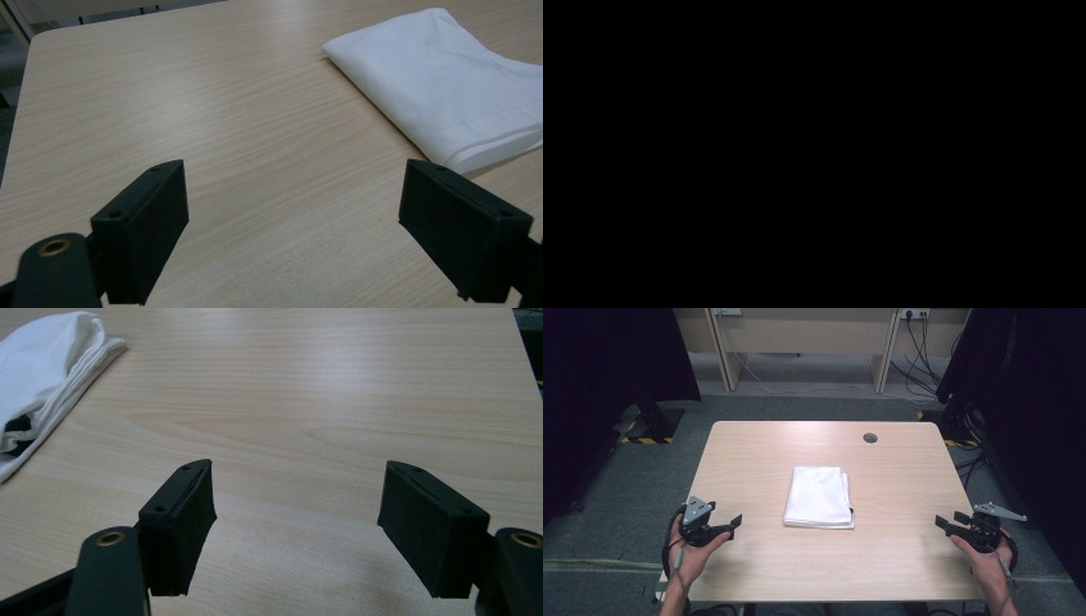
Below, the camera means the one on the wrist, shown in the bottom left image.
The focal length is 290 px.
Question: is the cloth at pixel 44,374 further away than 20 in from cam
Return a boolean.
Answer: false

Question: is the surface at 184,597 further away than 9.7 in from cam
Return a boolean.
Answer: false

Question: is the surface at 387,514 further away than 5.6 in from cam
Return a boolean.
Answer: false

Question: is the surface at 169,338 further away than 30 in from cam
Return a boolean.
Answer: false

